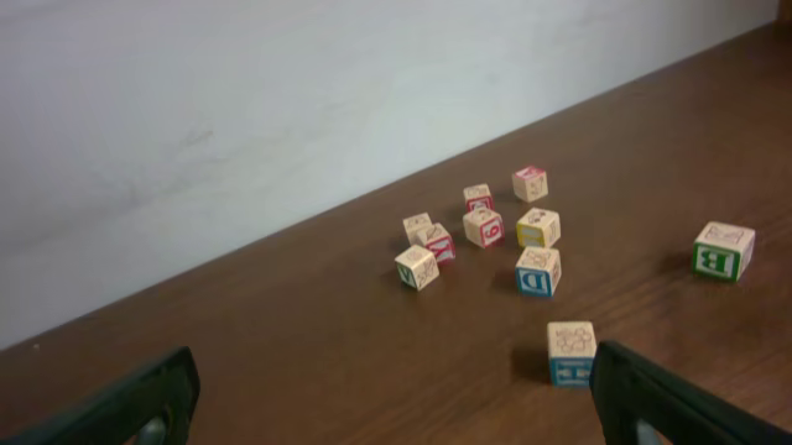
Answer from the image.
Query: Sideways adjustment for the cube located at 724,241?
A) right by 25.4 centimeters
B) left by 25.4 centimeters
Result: A)
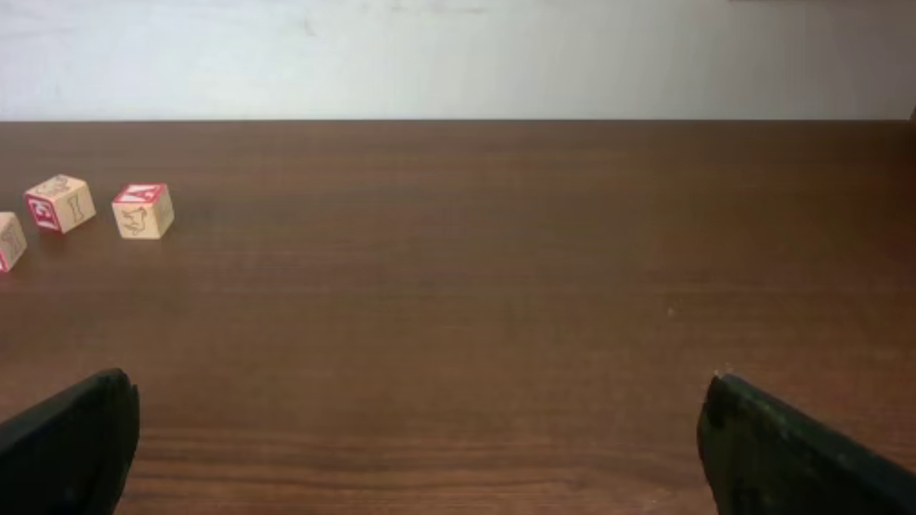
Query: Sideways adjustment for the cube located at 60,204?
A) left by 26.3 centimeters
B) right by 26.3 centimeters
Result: A)
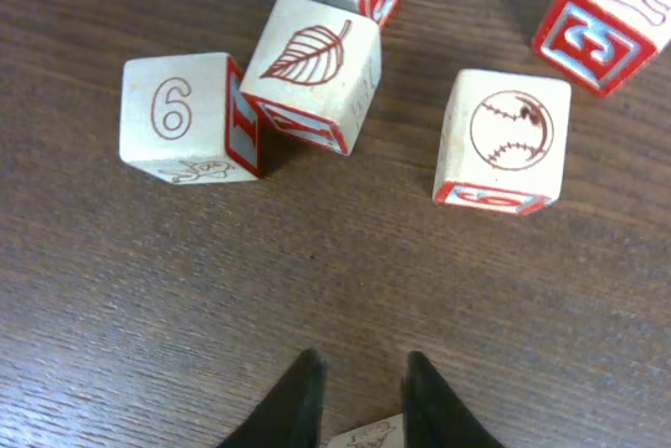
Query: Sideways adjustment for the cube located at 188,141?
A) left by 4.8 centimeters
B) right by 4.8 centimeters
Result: A)
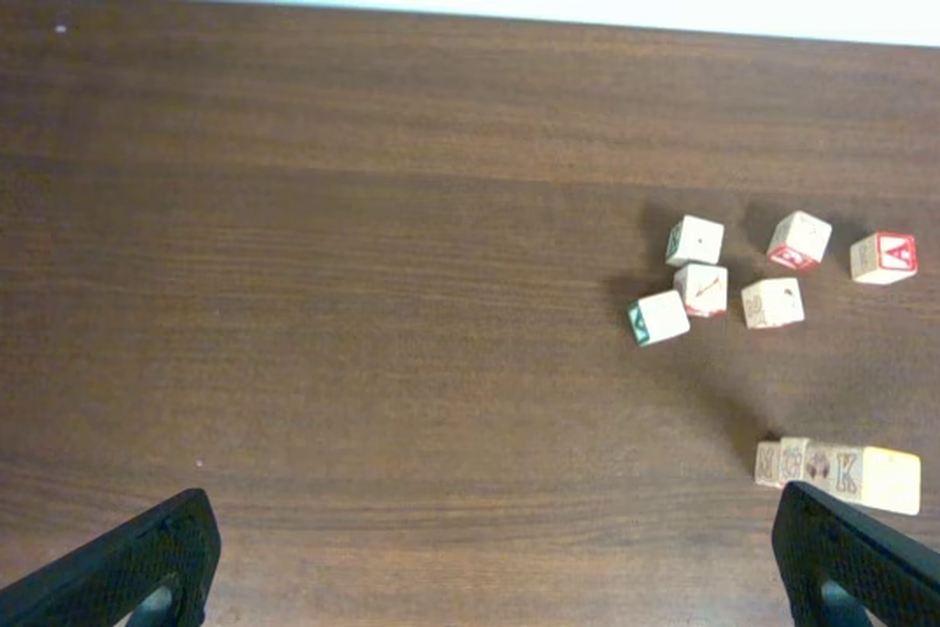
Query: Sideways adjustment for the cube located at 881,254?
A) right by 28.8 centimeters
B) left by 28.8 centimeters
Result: A)
